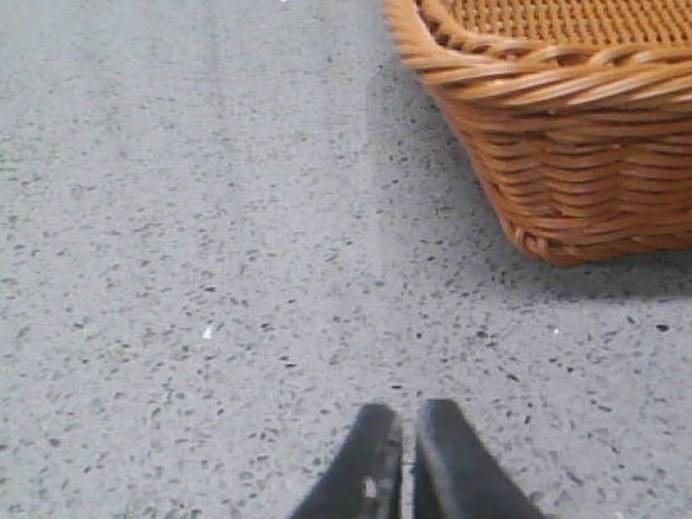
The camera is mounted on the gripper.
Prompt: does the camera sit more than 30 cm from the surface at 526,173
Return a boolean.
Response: False

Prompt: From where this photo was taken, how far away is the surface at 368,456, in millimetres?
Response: I'd say 93 mm.

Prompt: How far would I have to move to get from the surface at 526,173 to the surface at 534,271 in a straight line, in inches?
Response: Estimated: 1.5 in.

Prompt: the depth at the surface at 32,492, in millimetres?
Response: Approximately 175 mm.

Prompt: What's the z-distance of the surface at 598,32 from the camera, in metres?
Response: Depth: 0.344 m.

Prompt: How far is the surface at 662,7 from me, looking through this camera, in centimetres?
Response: Estimated at 36.5 cm.

